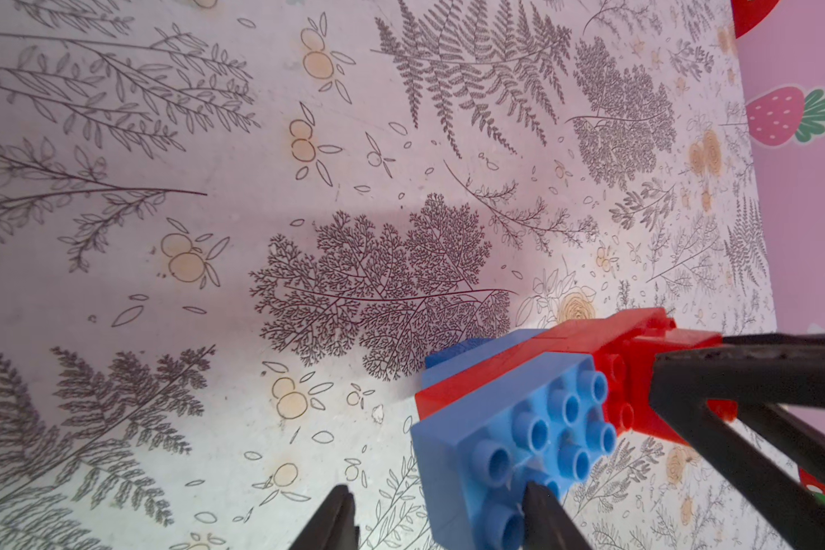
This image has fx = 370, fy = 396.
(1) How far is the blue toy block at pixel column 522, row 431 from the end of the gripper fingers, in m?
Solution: 0.027m.
